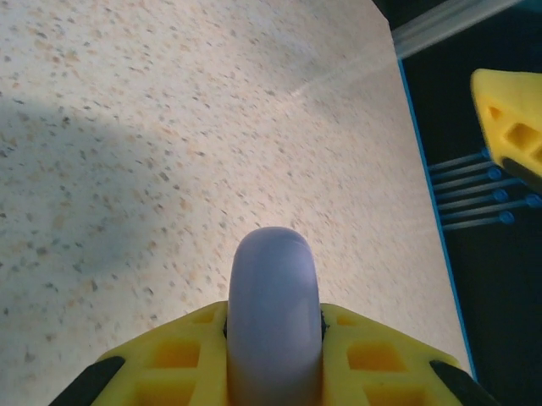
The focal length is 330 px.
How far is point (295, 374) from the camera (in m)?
0.065
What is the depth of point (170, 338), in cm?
7.2
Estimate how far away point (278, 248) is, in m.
0.073
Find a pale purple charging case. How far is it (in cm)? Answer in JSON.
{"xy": [273, 279], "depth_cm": 6.8}
